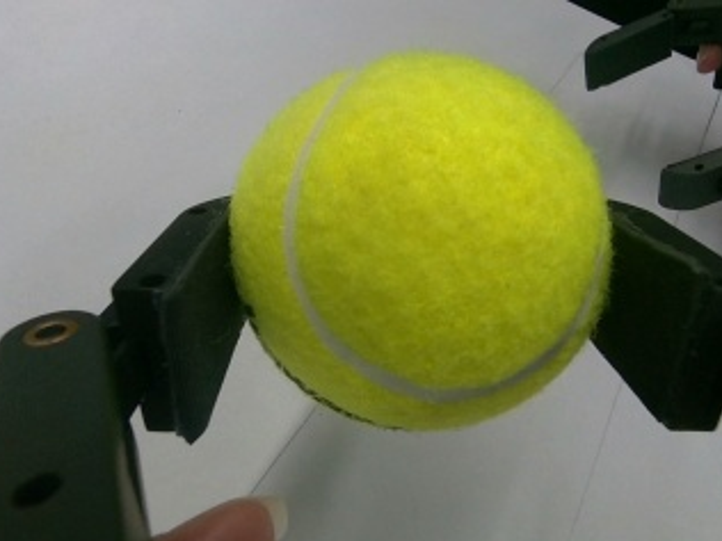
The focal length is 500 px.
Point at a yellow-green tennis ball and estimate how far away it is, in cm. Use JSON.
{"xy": [421, 229], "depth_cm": 7.4}
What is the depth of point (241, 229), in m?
0.09
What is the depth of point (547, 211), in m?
0.08
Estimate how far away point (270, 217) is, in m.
0.08
